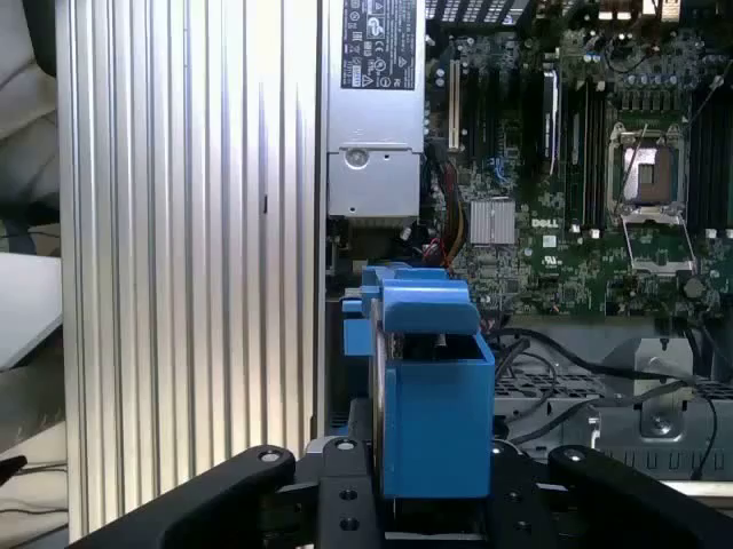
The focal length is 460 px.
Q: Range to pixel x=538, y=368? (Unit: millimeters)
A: 473 millimeters, roughly.
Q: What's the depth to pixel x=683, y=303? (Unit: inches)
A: 18.0 inches.
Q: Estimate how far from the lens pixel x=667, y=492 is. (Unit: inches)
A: Roughly 3.4 inches.
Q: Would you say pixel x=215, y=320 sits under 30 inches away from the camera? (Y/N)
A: Y
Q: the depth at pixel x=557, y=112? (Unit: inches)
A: I'd estimate 15.0 inches.
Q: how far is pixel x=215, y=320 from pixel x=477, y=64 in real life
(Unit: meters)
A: approx 0.374 meters
